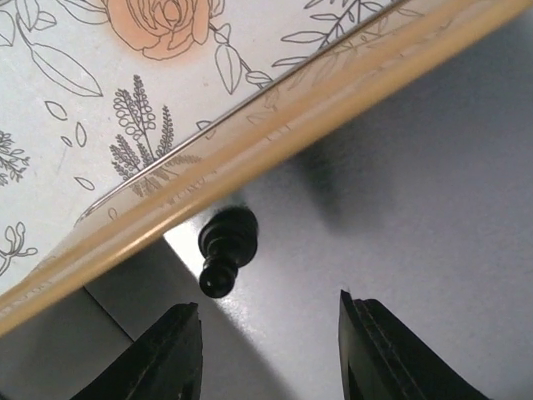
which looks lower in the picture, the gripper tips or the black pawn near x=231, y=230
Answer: The gripper tips
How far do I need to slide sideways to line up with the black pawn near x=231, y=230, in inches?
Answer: Left 0.5 inches
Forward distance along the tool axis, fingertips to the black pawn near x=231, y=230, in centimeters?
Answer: 2.2 centimeters
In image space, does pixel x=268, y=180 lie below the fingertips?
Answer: No
